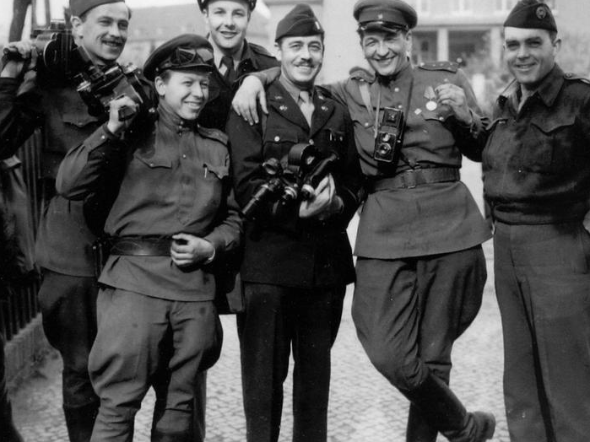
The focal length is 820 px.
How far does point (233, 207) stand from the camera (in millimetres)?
3935

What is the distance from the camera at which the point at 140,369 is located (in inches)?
142

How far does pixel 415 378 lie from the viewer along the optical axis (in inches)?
159

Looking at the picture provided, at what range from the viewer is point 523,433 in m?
3.99

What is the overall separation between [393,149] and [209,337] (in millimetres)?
1294

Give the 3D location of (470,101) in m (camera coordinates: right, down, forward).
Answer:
(0.91, -0.62, 4.28)

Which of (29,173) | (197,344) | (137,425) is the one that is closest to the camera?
(197,344)

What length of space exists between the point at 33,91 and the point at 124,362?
139 cm

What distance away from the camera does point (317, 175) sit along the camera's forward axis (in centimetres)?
373

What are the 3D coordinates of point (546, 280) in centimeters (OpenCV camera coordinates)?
(117, 28, 382)

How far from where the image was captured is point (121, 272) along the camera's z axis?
372 centimetres

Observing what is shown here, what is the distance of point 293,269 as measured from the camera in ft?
12.7

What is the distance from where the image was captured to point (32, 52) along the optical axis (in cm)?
387

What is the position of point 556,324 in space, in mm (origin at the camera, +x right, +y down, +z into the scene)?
(1210, 478, 3802)

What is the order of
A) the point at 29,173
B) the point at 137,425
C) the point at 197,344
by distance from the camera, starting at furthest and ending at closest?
1. the point at 29,173
2. the point at 137,425
3. the point at 197,344

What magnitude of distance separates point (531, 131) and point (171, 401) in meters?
2.07

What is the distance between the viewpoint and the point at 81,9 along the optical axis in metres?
4.05

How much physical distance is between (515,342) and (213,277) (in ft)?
4.89

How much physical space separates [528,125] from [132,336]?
2077 millimetres

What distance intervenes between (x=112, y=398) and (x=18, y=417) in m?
2.00

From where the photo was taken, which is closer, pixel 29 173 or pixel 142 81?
pixel 142 81

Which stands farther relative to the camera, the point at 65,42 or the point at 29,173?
the point at 29,173

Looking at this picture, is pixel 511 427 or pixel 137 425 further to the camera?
pixel 137 425
